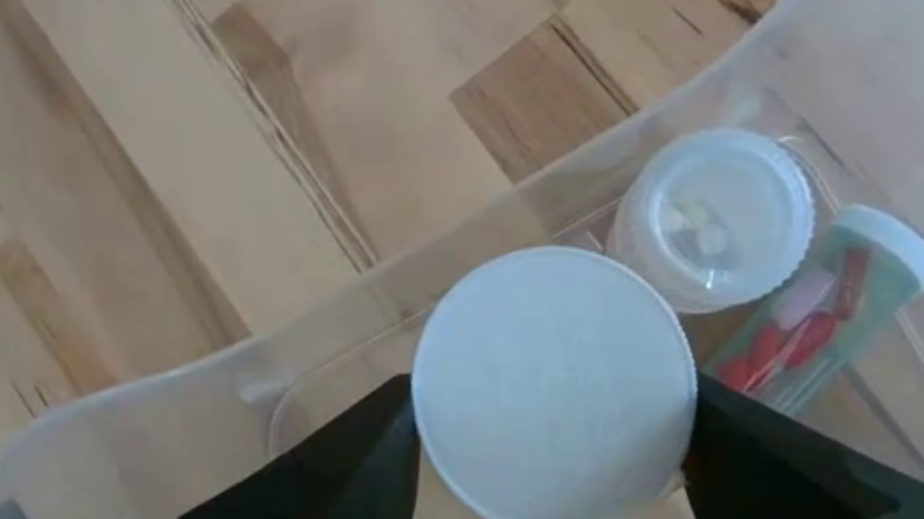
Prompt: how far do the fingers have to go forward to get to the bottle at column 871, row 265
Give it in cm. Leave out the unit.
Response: 4.1

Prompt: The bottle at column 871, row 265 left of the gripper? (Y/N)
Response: N

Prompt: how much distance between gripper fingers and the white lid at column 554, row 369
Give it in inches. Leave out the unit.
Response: 0.6

